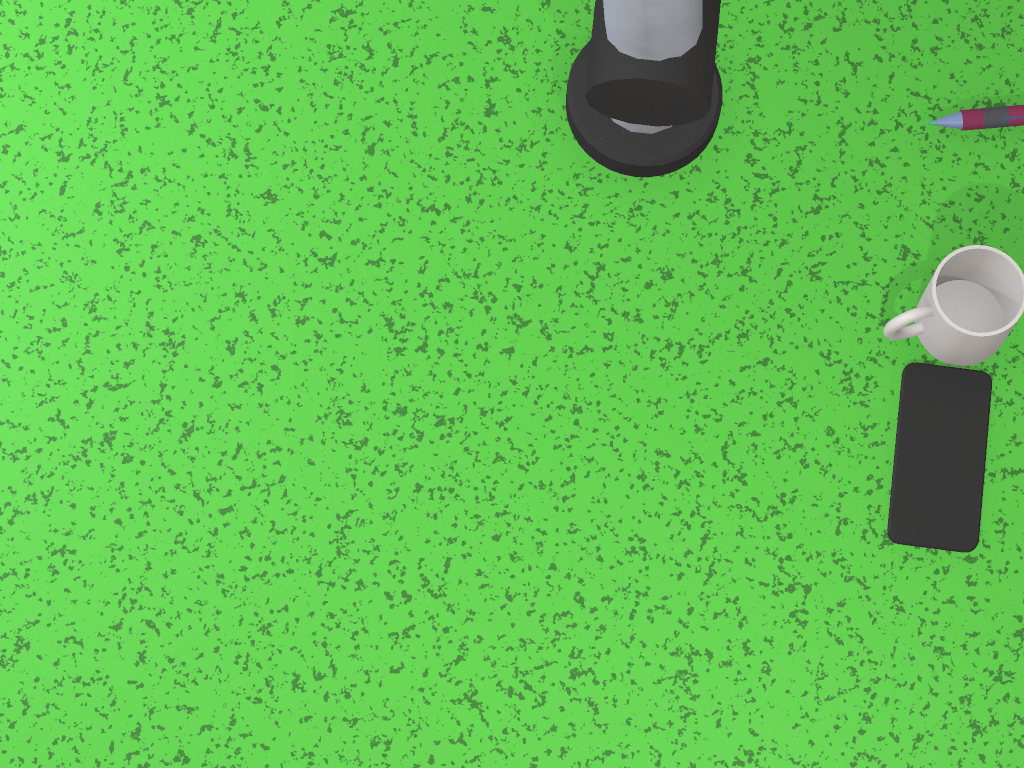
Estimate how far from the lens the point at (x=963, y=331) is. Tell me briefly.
It's about 2.17m away.
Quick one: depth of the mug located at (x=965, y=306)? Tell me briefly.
Around 2.26m.
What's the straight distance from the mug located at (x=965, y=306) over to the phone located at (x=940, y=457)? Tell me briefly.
Best guess: 0.13m.
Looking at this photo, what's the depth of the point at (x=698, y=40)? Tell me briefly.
I'd estimate 2.13m.
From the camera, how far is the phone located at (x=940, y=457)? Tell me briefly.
Around 2.22m.
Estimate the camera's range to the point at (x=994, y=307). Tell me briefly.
The camera is 2.26m from the point at (x=994, y=307).
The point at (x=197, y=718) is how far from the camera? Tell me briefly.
Roughly 2.16m from the viewpoint.
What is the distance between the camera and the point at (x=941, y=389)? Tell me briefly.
It's 2.24m away.
